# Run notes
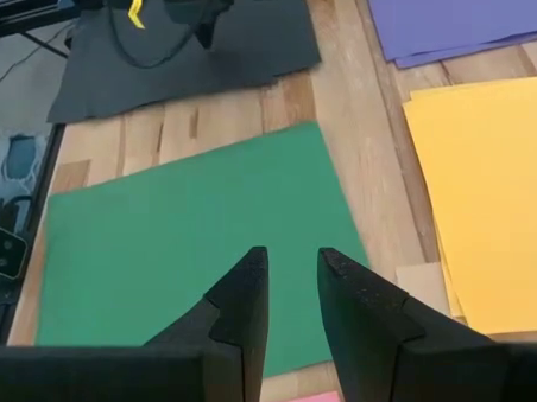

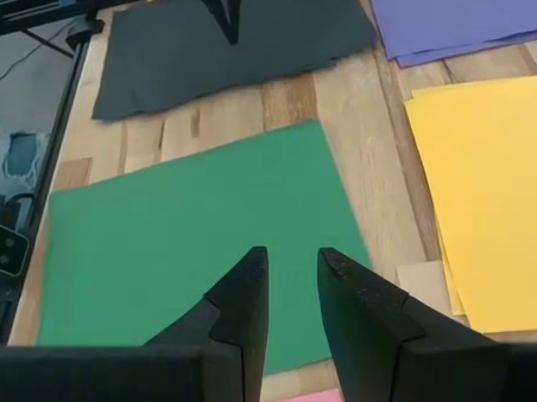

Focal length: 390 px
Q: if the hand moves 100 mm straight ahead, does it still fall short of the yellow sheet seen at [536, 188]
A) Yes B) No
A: A
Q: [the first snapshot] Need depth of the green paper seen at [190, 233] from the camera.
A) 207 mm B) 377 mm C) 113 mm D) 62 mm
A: B
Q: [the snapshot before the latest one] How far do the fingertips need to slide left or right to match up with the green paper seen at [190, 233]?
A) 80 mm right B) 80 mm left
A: B
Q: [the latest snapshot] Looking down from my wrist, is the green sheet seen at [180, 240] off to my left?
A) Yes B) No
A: A
